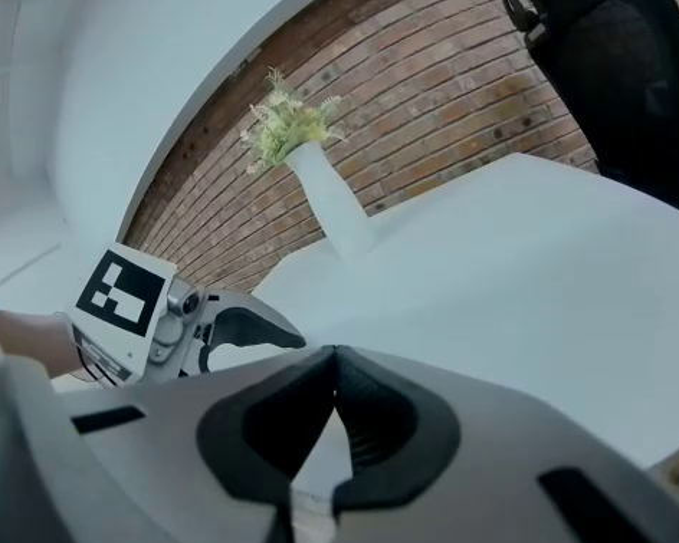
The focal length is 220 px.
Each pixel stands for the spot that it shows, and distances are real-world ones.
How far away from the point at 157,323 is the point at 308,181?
0.329m

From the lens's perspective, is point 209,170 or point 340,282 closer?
point 340,282

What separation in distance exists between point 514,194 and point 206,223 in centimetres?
121.7

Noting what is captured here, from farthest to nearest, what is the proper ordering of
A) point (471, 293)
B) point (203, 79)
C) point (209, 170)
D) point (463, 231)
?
point (209, 170) > point (203, 79) > point (463, 231) > point (471, 293)

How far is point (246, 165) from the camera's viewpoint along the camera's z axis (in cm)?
76.7

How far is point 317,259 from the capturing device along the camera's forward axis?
56.5 centimetres

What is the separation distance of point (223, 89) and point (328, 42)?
0.448 metres

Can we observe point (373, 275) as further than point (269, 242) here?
No

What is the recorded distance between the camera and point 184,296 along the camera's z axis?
151 mm

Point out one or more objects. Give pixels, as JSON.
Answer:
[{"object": "black office chair", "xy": [620, 46]}]

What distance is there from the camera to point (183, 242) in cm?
114.1

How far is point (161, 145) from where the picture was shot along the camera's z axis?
67.6cm

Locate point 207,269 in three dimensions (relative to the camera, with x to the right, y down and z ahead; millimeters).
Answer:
(-793, 5, 1199)

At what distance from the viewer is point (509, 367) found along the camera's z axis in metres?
0.132

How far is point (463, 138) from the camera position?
53.1 centimetres

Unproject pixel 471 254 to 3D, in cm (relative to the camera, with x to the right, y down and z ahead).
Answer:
(16.7, -1.7, 25.2)

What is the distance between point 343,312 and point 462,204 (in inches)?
11.67

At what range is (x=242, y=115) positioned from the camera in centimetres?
65.0
